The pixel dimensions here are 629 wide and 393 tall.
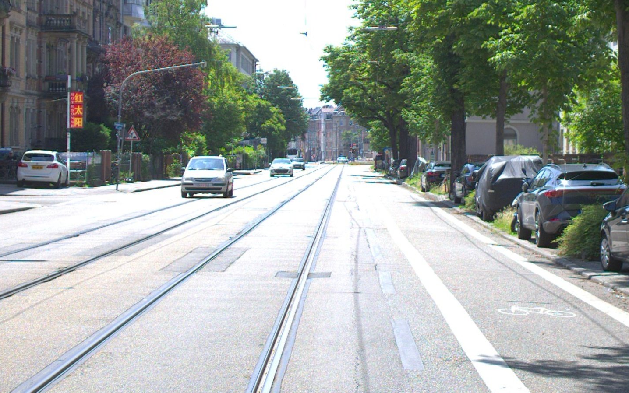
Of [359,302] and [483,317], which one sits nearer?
[483,317]

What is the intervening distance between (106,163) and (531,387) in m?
59.6

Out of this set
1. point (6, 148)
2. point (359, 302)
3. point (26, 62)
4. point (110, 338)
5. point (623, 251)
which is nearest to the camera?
point (110, 338)

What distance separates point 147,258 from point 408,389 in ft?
38.4

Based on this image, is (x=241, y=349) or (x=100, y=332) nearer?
(x=241, y=349)

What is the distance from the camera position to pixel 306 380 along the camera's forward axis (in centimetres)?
1008

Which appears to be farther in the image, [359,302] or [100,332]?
[359,302]

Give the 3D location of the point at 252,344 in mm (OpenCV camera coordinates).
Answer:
(-486, 1158, 11884)

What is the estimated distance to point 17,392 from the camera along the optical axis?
374 inches

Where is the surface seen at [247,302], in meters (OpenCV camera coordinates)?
(-0.67, 1.07, 15.21)

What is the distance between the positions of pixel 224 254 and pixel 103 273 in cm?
441

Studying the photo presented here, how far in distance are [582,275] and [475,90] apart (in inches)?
1376

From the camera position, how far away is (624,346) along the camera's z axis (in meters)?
12.7

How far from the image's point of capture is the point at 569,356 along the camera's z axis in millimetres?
11787

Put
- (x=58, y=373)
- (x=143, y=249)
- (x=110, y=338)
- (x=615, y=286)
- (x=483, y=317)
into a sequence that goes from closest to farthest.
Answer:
1. (x=58, y=373)
2. (x=110, y=338)
3. (x=483, y=317)
4. (x=615, y=286)
5. (x=143, y=249)

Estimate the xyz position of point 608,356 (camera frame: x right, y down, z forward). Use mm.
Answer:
(2324, 1262, 11868)

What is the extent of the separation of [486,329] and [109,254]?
9.69 meters

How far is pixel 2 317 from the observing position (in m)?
13.5

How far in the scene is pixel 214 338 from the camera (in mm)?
12145

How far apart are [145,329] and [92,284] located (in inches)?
165

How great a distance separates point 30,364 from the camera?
34.9 feet

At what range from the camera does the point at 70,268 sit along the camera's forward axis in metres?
19.4

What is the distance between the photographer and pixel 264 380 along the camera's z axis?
10.0 meters
